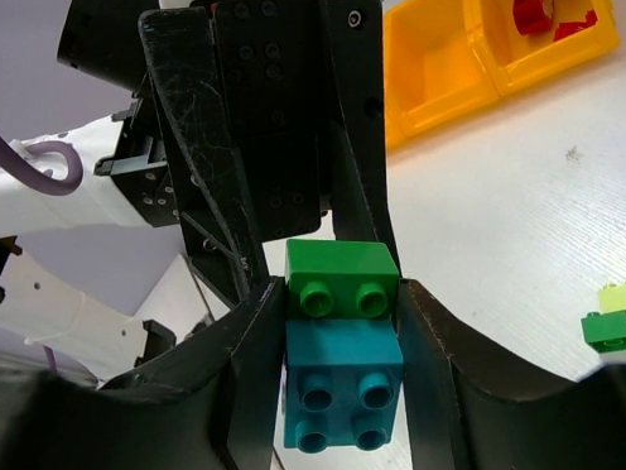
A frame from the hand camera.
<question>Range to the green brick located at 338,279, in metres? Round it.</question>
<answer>0.14 metres, roughly.</answer>
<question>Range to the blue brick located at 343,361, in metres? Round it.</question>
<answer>0.13 metres, roughly.</answer>
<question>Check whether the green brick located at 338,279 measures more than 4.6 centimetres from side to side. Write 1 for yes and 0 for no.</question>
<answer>0</answer>
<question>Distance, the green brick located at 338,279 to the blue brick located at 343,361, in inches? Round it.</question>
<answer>1 inch</answer>
